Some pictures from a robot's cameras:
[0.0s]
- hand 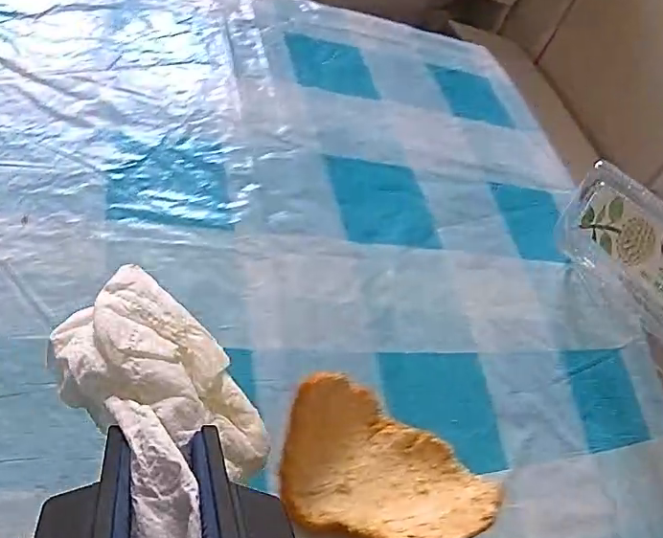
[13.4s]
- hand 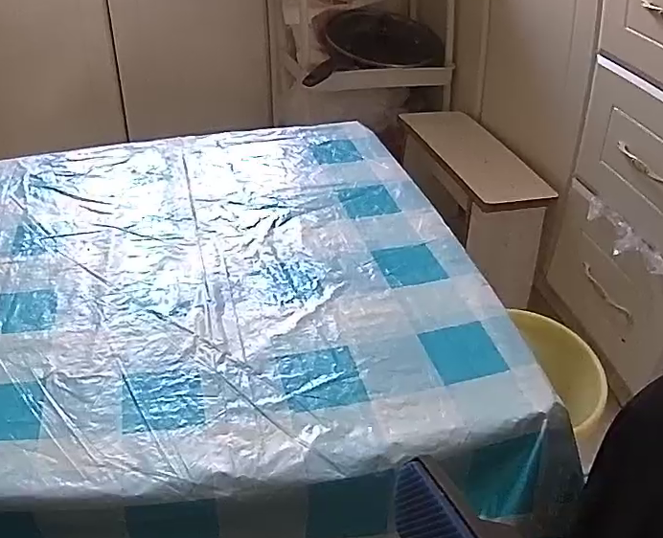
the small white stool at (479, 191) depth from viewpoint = 98.2 cm.
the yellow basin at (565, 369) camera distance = 72.5 cm.
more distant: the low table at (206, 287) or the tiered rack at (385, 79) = The tiered rack.
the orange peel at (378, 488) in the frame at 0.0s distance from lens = 20.0 cm.
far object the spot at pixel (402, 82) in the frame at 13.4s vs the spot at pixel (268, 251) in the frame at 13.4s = The spot at pixel (402, 82) in the frame at 13.4s.
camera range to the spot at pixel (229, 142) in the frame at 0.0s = 27.8 cm.
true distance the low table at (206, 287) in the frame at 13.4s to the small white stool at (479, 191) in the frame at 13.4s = 63.7 cm.
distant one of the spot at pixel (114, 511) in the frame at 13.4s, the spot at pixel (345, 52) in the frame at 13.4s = The spot at pixel (345, 52) in the frame at 13.4s.
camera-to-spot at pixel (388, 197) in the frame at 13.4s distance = 61.0 cm.
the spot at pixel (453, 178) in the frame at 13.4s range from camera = 104.1 cm.
